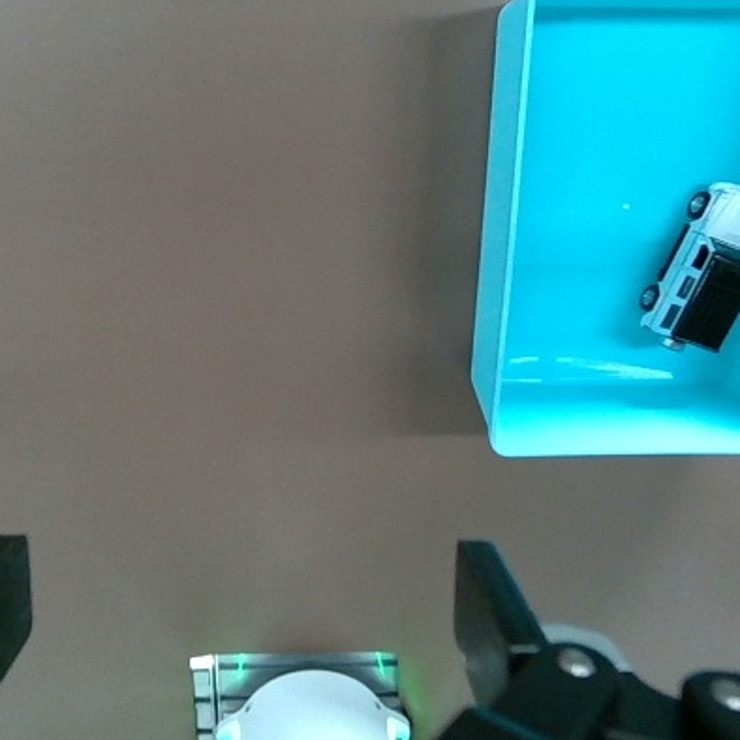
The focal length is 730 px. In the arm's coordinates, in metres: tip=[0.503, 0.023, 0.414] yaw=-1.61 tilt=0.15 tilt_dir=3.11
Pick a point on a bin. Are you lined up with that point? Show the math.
Bin: pixel (502, 252)
Where the gripper would land: (276, 227)
Error right in the picture ≈ 0.150 m
Error up in the picture ≈ -0.002 m
Picture right, in the arm's axes = (cos(yaw), sin(yaw)) = (cos(-1.61), sin(-1.61)) = (-0.039, -0.999)
Picture up, in the arm's axes = (-sin(yaw), cos(yaw)) = (0.999, -0.039)
Move = error right × picture right + error up × picture up = 0.150 × (-0.039, -0.999) + (-0.002) × (0.999, -0.039) = (-0.008, -0.150) m
Goal = tip + move = (0.503, 0.023) + (-0.008, -0.150) = (0.495, -0.127) m
Length of the move = √((-0.008)² + (-0.150)²) = 0.150 m
Lined up (within 0.02 m)? 0.150 ≥ 0.02, so no
